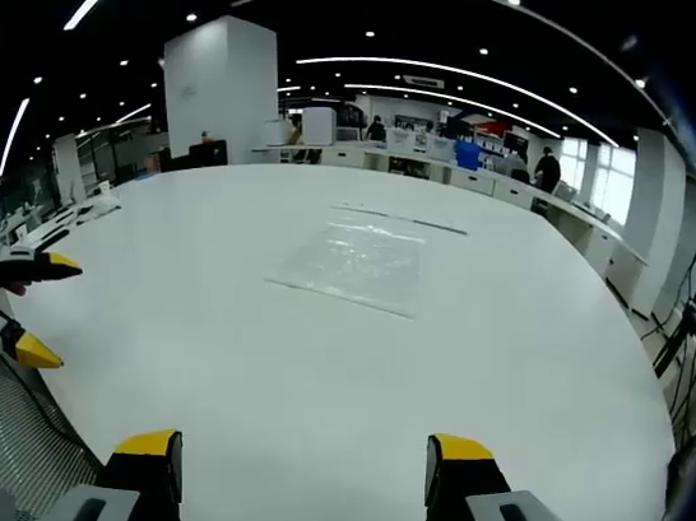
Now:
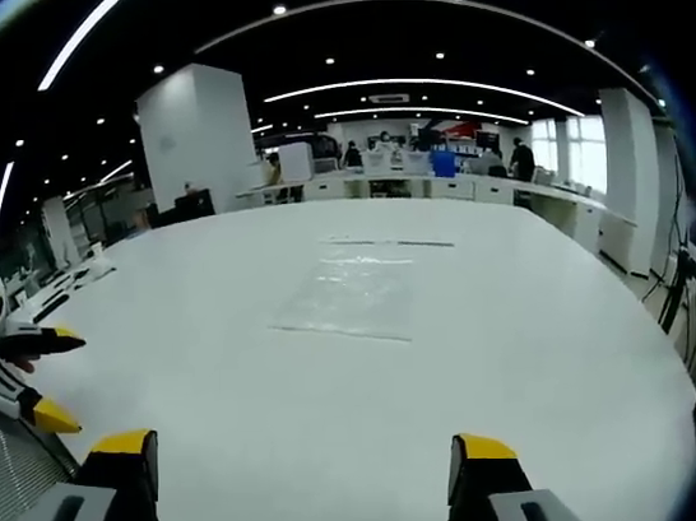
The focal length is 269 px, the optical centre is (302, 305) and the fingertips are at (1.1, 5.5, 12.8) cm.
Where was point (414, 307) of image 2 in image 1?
[421, 286]
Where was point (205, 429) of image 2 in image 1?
[192, 382]
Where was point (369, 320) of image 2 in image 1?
[373, 290]
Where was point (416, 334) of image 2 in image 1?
[418, 313]
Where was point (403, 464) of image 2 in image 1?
[389, 447]
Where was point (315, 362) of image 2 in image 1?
[312, 324]
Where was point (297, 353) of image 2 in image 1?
[295, 312]
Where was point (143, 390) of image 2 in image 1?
[132, 333]
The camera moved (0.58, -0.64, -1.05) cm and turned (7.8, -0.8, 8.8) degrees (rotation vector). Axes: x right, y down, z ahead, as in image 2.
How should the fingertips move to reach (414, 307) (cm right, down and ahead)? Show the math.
In image 1: (421, 286)
Lens distortion: small
Corrected for the turn = (421, 286) rotated by (-7.8, 0.8, -8.8) degrees = (423, 304)
Parallax in x = 423 - 414 = 9 px, too small to triangulate
Depth by eye ~ 32.2 cm
Right of the camera ~ 14.3 cm
Down from the camera ~ 0.2 cm
From the fingertips = (right, down, depth) - fingertips = (14.3, 0.2, 32.2) - (1.1, 5.5, 12.8) = (13.2, -5.3, 19.4) cm
Between the fingers? no
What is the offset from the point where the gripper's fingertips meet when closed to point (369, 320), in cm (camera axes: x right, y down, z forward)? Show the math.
In image 1: (373, 290)
Lens distortion: small
Corrected for the turn = (373, 290) rotated by (-7.8, 0.8, -8.8) degrees = (377, 316)
Parallax in x = 377 - 369 = 8 px, too small to triangulate
Depth by eye ~ 31.6 cm
Right of the camera ~ 8.1 cm
Down from the camera ~ 1.7 cm
From the fingertips = (right, down, depth) - fingertips = (8.1, 1.7, 31.6) - (1.1, 5.5, 12.8) = (7.0, -3.8, 18.8) cm
Between the fingers? no
